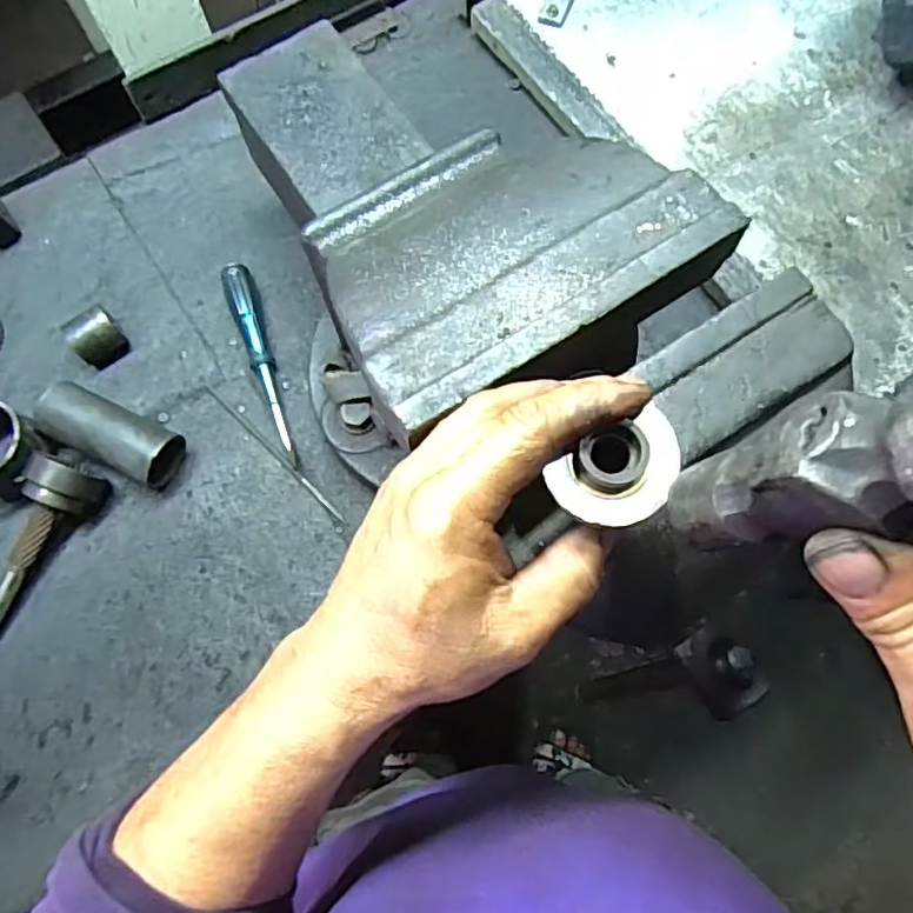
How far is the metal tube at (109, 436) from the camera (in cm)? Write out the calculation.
Opposite edges: (37, 399), (179, 470)
Actual size ≈ 12.9 cm
Size in the image = √((179 − 37)² + (470 − 399)²) = 159 px
Focal length ≈ 680 px
Distance = focal length × actual size ÷ size in the image = 680 × 12.9 ÷ 159 = 55.2 cm
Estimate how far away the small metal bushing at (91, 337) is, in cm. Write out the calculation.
Opposite edges: (79, 314), (112, 364)
Actual size ≈ 5.3 cm
Size in the image = √((112 − 79)² + (364 − 314)²) = 60 px
Distance = focal length × actual size ÷ size in the image = 680 × 5.3 ÷ 60 = 60.1 cm
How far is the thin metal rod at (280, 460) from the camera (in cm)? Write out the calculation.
Opposite edges: (208, 385), (345, 526)
Actual size ≈ 16.8 cm
Size in the image = √((345 − 208)² + (526 − 385)²) = 197 px
Distance = focal length × actual size ÷ size in the image = 680 × 16.8 ÷ 197 = 58.0 cm
